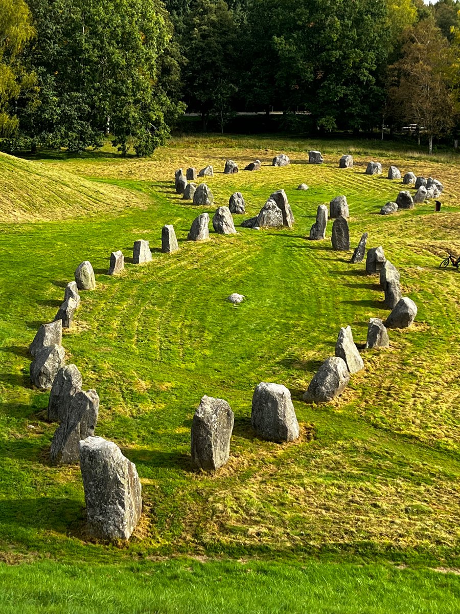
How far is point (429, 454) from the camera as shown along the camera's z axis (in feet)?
45.9

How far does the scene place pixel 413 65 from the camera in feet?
201

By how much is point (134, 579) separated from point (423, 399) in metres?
9.29

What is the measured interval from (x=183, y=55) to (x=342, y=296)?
5934cm

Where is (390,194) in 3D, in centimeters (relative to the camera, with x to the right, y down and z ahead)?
(977, -682, 4156)

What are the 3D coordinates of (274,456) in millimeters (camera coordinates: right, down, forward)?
(864, 2923, 13375)

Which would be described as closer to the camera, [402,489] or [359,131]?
[402,489]

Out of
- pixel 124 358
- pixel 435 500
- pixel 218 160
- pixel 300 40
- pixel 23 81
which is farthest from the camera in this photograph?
pixel 300 40

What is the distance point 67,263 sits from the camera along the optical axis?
25.7 m

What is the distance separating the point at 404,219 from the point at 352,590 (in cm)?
2849

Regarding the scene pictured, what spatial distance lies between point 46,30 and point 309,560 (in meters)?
46.7

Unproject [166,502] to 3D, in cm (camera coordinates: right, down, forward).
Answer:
(-108, 331, 1160)

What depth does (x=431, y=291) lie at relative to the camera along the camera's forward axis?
79.7ft

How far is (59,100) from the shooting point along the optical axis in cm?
4809

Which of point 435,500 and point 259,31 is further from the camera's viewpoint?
point 259,31

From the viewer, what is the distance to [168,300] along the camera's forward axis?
74.6ft

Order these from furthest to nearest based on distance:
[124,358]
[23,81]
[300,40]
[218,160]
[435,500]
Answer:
[300,40] > [218,160] > [23,81] > [124,358] > [435,500]

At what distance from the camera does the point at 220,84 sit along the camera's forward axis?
7419 cm

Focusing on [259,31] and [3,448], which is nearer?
[3,448]

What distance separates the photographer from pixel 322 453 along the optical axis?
13562 mm

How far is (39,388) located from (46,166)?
25999 mm

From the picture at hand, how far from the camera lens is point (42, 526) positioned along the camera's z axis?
10.6 meters

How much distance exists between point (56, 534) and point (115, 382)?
572 cm
